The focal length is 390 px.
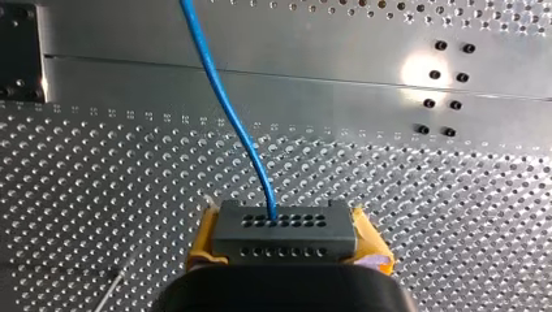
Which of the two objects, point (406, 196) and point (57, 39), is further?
point (406, 196)

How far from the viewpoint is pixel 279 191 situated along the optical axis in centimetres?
46.4

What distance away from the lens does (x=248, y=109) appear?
0.433 metres

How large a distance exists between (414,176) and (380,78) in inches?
4.80

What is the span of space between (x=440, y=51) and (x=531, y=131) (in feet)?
0.472

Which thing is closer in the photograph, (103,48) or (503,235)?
(103,48)

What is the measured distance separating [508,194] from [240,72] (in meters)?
0.344

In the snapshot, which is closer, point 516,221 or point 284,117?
point 284,117

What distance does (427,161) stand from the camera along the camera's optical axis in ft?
1.491

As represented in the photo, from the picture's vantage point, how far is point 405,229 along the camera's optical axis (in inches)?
18.99

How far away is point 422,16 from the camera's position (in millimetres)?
405

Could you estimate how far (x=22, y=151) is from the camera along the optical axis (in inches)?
17.57

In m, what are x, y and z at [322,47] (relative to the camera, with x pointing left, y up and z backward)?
(-0.047, 0.126, -0.413)

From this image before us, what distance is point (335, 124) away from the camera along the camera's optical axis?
439 millimetres

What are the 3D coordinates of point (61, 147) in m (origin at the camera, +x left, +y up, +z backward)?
(0.244, 0.022, -0.445)

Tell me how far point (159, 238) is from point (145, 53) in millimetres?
218

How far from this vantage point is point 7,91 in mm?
419

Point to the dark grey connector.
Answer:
(284, 228)

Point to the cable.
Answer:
[224,103]
